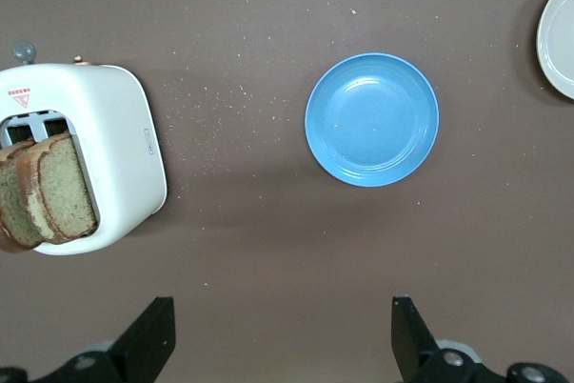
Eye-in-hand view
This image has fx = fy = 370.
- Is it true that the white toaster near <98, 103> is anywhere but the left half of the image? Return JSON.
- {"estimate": "no"}
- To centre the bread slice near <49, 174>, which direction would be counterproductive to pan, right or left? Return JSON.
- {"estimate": "right"}
